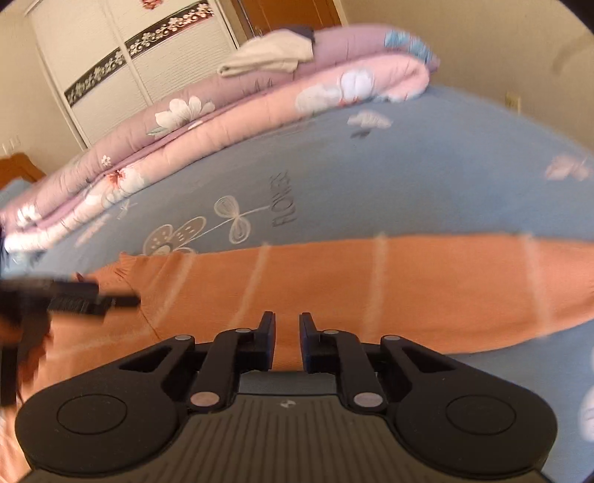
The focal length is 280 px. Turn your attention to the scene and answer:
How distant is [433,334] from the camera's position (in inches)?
6.50

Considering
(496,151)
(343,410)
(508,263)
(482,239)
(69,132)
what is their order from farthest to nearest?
(69,132), (496,151), (482,239), (508,263), (343,410)

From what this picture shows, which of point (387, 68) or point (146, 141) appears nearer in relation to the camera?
point (387, 68)

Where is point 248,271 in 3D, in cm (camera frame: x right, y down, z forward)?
(-4.0, 1.5, 27.2)

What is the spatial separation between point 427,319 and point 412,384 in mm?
130

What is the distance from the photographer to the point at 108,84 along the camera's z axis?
5.366 feet

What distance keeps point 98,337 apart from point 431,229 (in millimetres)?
403

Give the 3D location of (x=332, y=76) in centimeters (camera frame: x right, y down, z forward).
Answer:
(10.4, -43.5, 56.4)

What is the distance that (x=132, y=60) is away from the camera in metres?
1.561

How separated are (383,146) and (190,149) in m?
0.489

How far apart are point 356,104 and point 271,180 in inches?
14.59

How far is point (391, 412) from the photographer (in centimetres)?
5.4

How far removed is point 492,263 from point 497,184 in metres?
0.137

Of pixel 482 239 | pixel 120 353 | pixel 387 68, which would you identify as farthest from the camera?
pixel 387 68

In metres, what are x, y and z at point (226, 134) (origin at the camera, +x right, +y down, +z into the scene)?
(-0.157, -0.304, 0.635)

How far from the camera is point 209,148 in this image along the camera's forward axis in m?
0.654

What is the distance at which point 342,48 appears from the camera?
1.714 ft

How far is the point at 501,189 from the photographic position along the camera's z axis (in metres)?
0.241

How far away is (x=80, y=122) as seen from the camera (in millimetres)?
1774

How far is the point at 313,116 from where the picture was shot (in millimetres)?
618

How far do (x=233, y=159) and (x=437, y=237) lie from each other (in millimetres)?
470

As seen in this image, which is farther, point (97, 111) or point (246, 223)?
point (97, 111)
